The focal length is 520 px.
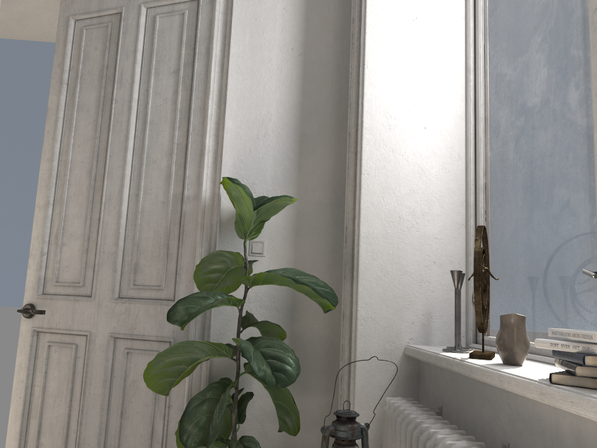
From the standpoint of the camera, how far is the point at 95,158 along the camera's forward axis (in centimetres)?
279

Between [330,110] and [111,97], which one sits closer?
[330,110]

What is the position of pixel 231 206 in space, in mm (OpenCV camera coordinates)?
(-325, -108, 2518)

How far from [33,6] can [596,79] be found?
10.4 ft

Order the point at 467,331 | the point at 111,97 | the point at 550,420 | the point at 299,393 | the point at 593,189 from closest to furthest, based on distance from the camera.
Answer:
the point at 550,420 → the point at 593,189 → the point at 467,331 → the point at 299,393 → the point at 111,97

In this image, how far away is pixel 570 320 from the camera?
1.51 meters

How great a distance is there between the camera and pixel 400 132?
7.38 feet

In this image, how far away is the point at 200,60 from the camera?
265 centimetres

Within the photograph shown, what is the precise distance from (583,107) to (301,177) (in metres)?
1.34

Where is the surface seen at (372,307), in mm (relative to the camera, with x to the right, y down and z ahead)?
(306, 324, 2130)

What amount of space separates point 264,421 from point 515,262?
4.33 feet

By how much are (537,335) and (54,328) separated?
2284mm

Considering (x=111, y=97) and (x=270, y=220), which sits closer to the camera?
(x=270, y=220)

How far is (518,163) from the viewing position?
1878 millimetres

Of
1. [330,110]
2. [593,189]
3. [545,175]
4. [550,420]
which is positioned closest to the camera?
[550,420]

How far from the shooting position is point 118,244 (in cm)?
263

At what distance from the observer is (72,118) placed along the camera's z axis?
2887 mm

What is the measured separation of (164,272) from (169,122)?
78 cm

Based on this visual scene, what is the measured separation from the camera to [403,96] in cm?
228

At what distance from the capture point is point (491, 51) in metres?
2.17

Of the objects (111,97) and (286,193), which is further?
(111,97)

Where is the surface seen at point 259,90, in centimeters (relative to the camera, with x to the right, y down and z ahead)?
(-20, -70, 261)

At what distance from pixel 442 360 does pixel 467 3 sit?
1.62 metres
